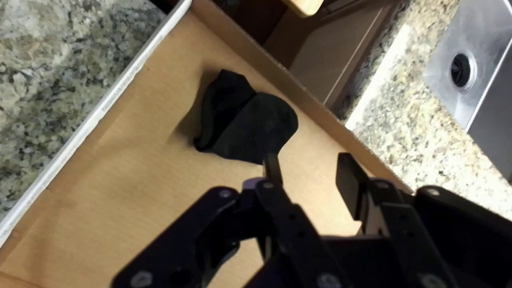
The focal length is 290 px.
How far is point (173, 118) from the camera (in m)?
0.322
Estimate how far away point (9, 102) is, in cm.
26.4
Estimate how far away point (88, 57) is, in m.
0.287
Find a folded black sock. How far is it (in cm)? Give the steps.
Location: (256, 124)
Edge pixels: (200, 107), (294, 133)
Apparent size = √((294 - 200)² + (133 - 107)²) = 98 px
Physical size ≈ 12.0 cm
Distance = focal length × physical size / apparent size = 290 × 12.0 / 98 = 35.5 cm
